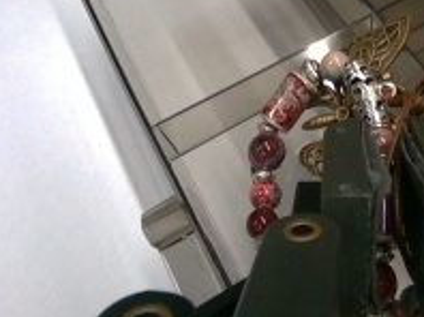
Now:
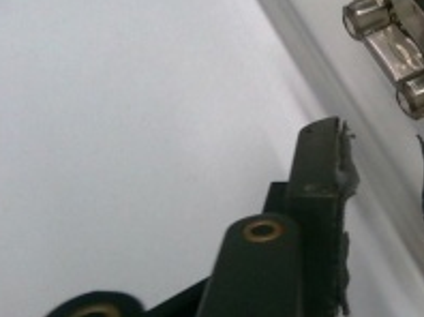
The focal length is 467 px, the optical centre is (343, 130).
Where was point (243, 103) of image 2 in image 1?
[84, 269]
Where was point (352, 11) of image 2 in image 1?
[149, 221]
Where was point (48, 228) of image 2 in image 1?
out of view
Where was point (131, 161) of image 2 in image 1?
out of view
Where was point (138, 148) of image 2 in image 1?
out of view
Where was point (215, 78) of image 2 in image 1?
[56, 239]
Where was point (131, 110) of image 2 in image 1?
out of view
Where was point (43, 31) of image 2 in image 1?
out of view
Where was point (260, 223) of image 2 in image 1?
on the gripper
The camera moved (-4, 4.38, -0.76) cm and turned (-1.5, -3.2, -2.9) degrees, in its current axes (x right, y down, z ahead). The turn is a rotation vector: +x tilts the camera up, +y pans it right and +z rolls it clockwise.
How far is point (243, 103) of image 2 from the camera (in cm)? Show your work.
In image 1: (84, 269)
Lens distortion: small
With the camera's turn undone = (84, 269) rotated by (1.5, 3.2, 2.9) degrees = (113, 240)
Parallax in y = 240 - 103 = 137 px
Pixels from centre = 240 - 130 = 110 px
Depth = (focal length · move down - pixels from centre · move ahead) / parallax = (467 · 4.38 - 110 · (-0.76)) / 137 = (2045.46 - (-83.6)) / 137 = 2129.06 / 137 = 15.5 cm
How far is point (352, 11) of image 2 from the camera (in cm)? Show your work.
In image 1: (149, 221)
Lens distortion: small
With the camera's turn undone = (149, 221) rotated by (1.5, 3.2, 2.9) degrees = (176, 198)
Parallax in y = 198 - 11 = 187 px
Pixels from centre = 198 - 130 = 68 px
Depth = (focal length · move down - pixels from centre · move ahead) / parallax = (467 · 4.38 - 68 · (-0.76)) / 187 = (2045.46 - (-51.68)) / 187 = 2097.14 / 187 = 11.2 cm
